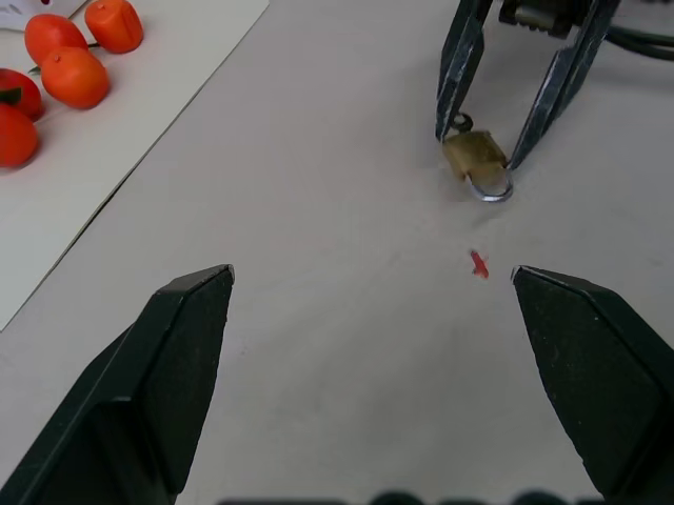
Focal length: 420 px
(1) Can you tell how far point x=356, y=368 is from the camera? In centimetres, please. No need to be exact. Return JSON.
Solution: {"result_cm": 17}
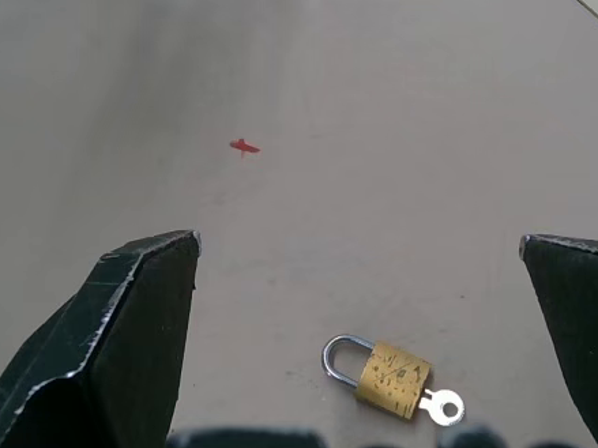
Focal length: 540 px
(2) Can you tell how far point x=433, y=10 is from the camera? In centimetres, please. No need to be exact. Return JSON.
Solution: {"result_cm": 30}
